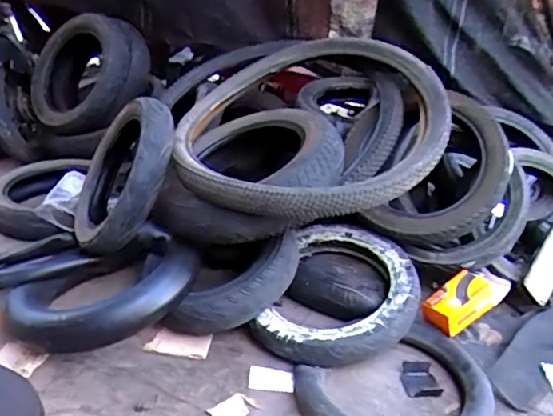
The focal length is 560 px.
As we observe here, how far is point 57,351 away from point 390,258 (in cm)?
67.2

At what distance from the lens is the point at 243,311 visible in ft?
3.352

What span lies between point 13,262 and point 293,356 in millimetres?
656

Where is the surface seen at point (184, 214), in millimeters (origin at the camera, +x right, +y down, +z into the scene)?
(-178, 12, 1076)

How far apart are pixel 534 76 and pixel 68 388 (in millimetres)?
1491

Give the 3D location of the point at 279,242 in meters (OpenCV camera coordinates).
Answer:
(0.005, 0.066, 1.068)

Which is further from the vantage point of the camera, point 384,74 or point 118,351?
point 384,74

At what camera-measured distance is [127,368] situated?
102.3cm

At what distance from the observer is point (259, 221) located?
987mm

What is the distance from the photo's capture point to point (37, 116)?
166.5 cm

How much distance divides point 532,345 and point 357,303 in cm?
34.8

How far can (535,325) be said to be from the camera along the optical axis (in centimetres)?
115.4

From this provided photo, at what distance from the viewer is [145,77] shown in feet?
5.586

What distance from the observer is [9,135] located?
1.636 meters

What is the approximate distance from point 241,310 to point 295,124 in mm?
420

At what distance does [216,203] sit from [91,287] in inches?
14.27

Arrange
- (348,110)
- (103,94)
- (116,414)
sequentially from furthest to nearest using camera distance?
(348,110)
(103,94)
(116,414)

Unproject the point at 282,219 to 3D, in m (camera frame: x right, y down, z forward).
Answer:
(0.011, 0.020, 0.980)

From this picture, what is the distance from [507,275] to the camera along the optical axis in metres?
1.204

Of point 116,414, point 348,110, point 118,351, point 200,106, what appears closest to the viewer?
point 116,414

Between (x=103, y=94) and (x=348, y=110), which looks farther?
(x=348, y=110)

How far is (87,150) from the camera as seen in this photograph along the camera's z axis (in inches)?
63.98

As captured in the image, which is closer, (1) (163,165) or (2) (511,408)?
(2) (511,408)
